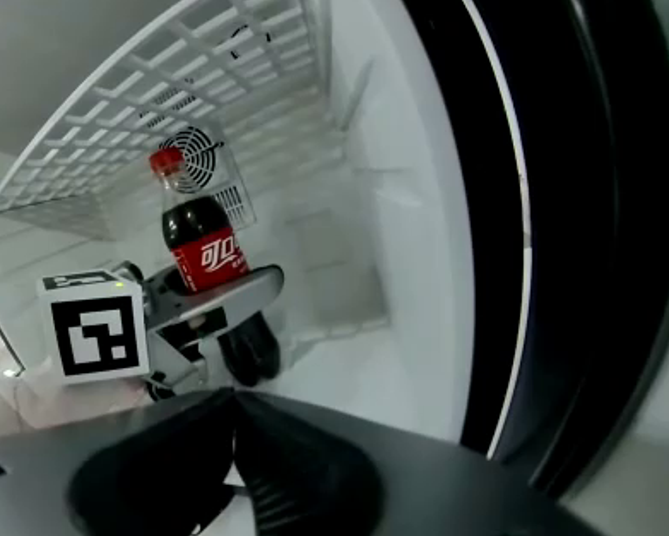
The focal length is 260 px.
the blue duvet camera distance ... Not found.
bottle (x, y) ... [201, 244]
